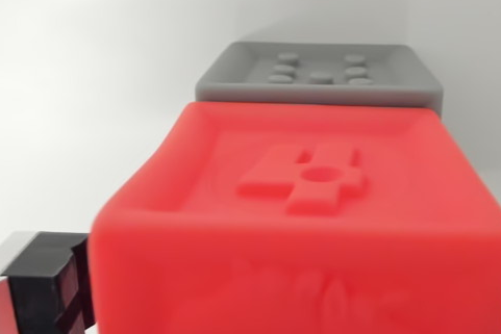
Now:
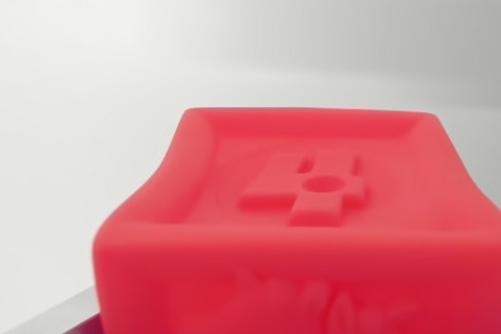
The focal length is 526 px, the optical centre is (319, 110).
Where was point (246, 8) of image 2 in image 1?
out of view
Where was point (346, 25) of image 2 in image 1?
out of view
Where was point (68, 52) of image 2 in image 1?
out of view
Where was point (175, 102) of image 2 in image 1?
out of view
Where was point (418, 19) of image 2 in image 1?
out of view
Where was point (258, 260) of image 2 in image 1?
moved
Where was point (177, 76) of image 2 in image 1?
out of view
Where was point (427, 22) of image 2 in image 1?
out of view
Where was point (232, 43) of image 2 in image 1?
out of view
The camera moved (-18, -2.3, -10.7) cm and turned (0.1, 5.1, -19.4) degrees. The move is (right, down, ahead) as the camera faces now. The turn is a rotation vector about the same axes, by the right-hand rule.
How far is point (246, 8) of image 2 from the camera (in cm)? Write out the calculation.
In image 1: out of view, so can't triangulate
Estimated depth ≈ 26.3 cm
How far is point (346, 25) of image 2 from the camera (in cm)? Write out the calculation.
In image 1: out of view, so can't triangulate
Estimated depth ≈ 26.6 cm
